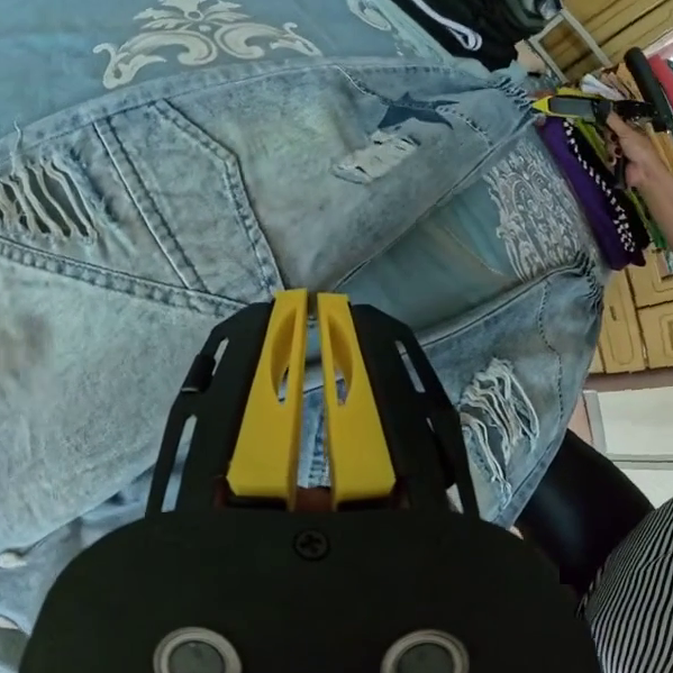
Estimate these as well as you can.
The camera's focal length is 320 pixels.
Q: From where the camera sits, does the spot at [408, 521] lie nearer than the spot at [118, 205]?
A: Yes
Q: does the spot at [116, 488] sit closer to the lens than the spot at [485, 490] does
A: Yes
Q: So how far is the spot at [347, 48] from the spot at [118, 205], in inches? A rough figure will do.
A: 15 inches
